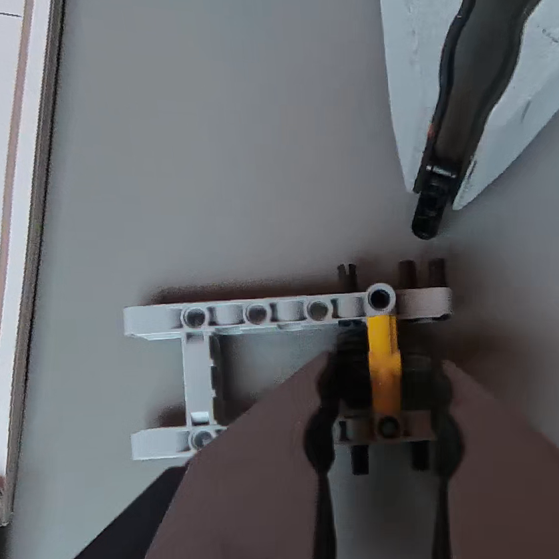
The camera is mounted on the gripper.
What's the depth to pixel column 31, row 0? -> I'd estimate 18.6cm.
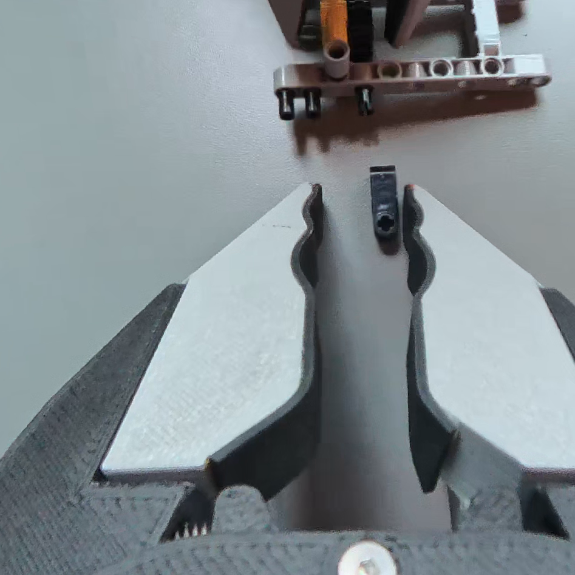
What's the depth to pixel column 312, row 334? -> I'd estimate 8.7cm.
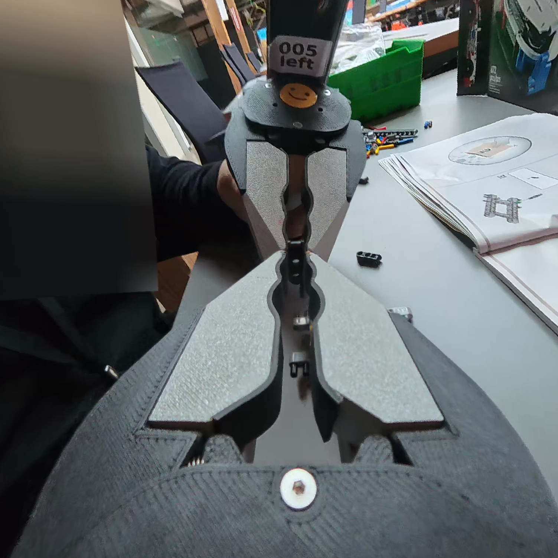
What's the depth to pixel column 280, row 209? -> I'd estimate 16.9cm.
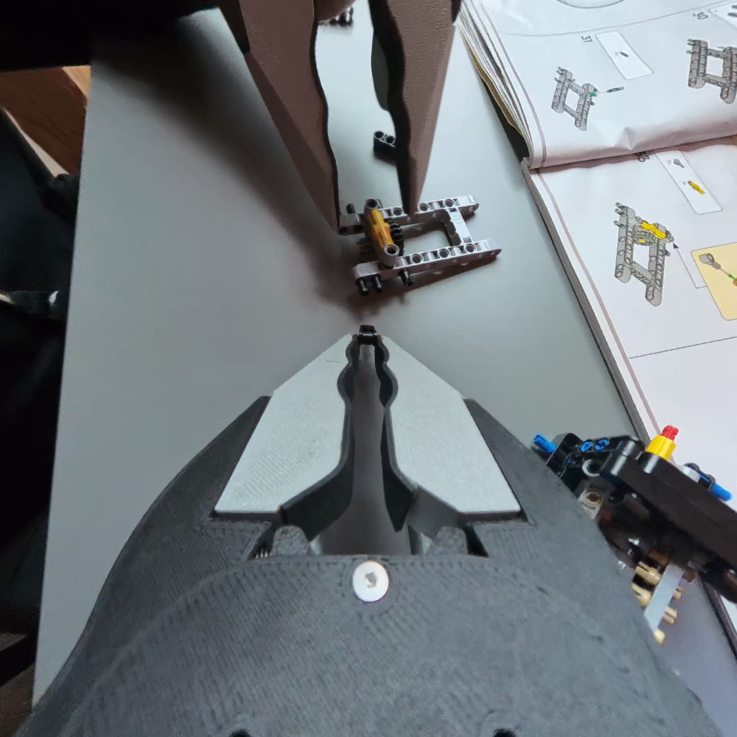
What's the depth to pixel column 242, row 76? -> I'd estimate 22.4cm.
